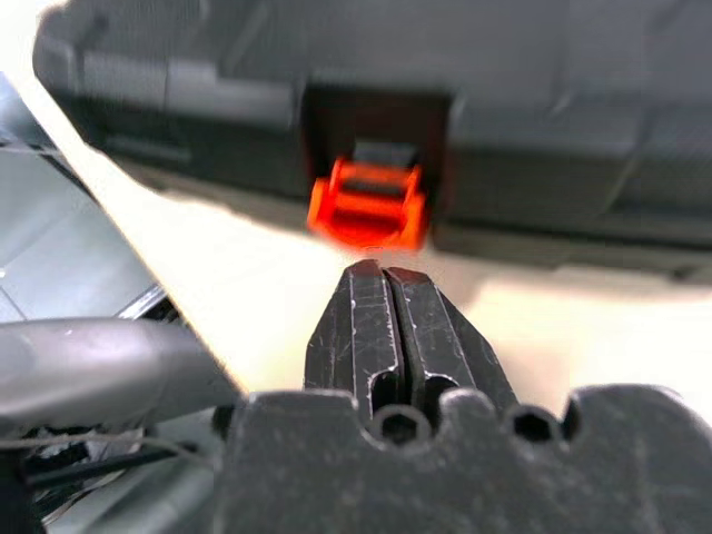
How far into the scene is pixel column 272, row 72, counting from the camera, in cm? 11.5 cm
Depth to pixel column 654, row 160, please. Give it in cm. 9.1 cm
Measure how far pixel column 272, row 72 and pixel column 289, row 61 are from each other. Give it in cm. 0.6 cm
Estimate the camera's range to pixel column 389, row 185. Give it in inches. 4.5 in
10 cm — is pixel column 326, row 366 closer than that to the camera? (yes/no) Yes
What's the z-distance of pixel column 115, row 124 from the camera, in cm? 13.9 cm
